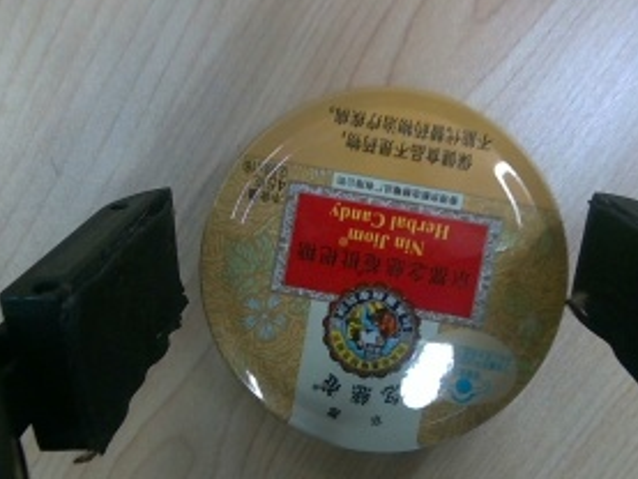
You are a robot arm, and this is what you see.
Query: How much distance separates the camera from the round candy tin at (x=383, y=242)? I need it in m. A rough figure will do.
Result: It's about 0.09 m away.
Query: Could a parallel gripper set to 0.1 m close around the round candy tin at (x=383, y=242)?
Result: Yep
